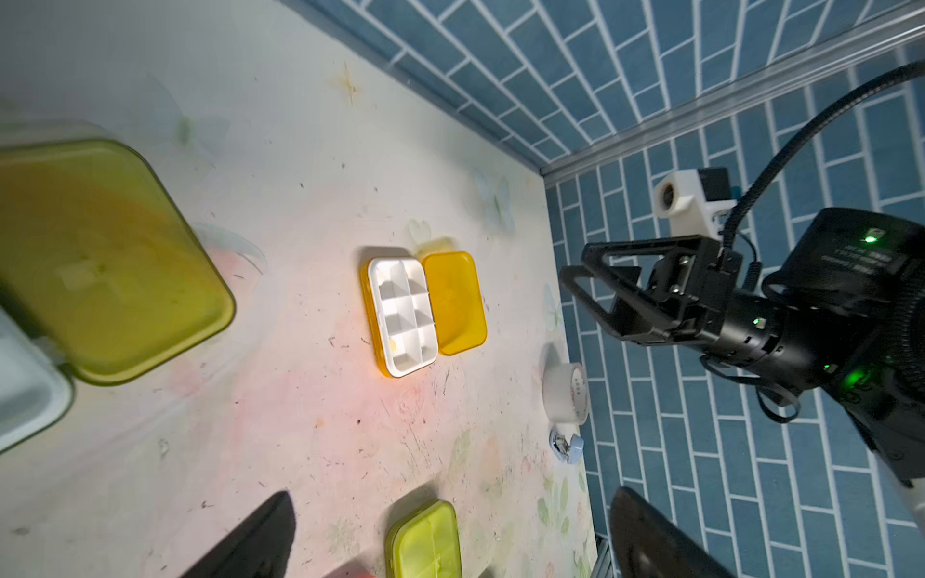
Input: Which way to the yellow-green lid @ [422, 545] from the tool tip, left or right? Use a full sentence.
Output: The lateral correction needed for the yellow-green lid @ [422, 545] is to the left.
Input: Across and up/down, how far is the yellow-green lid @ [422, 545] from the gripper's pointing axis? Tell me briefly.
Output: You'd move 0.024 meters left and 0.190 meters down.
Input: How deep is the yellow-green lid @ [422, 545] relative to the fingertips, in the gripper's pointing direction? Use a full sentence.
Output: In the gripper's forward direction, the gap from the tips to the yellow-green lid @ [422, 545] measures 0.092 meters.
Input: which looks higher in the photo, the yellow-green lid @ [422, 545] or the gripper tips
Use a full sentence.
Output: The gripper tips are higher in the photo.
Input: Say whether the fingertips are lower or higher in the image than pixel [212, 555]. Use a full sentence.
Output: The fingertips are higher in the image.
